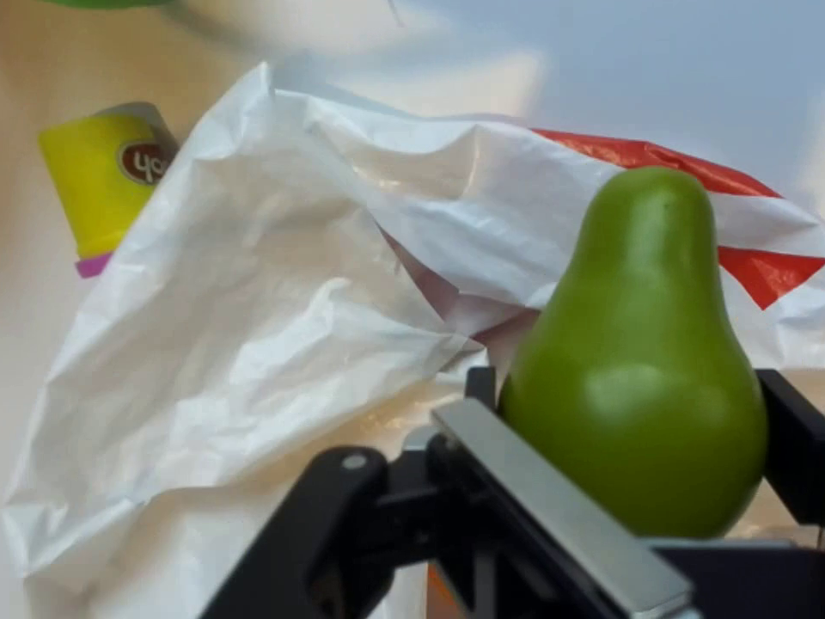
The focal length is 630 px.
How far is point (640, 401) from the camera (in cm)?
12.7
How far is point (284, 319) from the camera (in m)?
0.23
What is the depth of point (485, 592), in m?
0.10
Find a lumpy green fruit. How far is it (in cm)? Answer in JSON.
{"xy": [632, 401], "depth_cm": 12.7}
